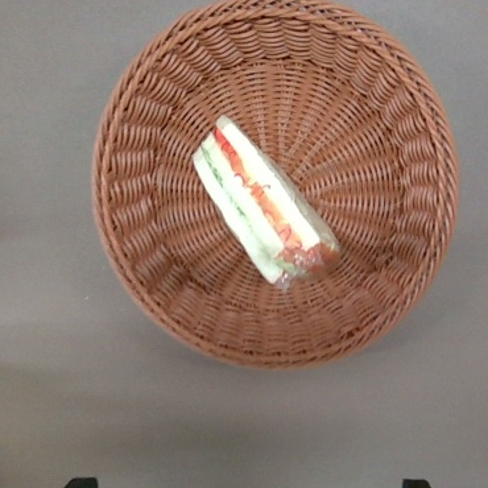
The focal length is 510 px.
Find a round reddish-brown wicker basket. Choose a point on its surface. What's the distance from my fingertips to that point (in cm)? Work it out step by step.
Where the fingertips would meet: at (254, 486), depth ≈ 16.3 cm
Round reddish-brown wicker basket: at (395, 264), depth ≈ 45.0 cm
Ahead = object depth - fingertip depth = 45.0 - 16.3 = 28.7 cm
Right of the fingertips ≈ 10.2 cm
Down from the fingertips ≈ -10.3 cm
Total distance = sqrt(ahead^2 + right^2 + down^2) = sqrt(28.7^2 + 10.2^2 + (-10.3)^2) = 32.2 cm
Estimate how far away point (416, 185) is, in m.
0.428
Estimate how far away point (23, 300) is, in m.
0.502
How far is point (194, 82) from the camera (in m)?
0.418
